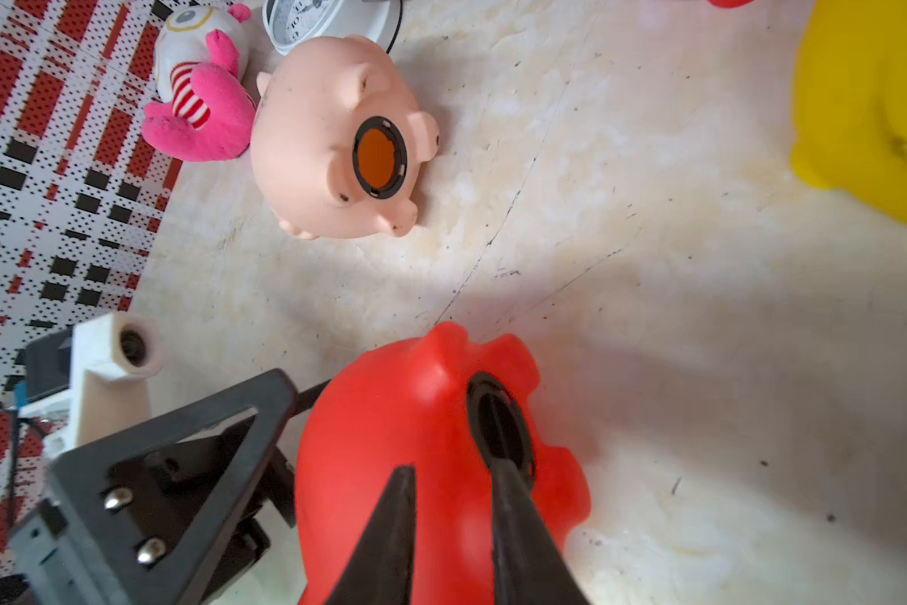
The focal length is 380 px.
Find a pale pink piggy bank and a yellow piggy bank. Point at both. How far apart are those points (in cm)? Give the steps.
Pale pink piggy bank: at (344, 138), depth ≈ 20.9 cm
Yellow piggy bank: at (892, 97), depth ≈ 10.1 cm
Gap across the image ≈ 17.7 cm
Depth gap = 20.9 - 10.1 = 10.8 cm
Distance = √(gap across the image² + depth gap²) = √(17.7² + 10.8²) = 20.7 cm
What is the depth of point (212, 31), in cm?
40.8
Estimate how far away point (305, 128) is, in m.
0.205
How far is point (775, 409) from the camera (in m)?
0.151
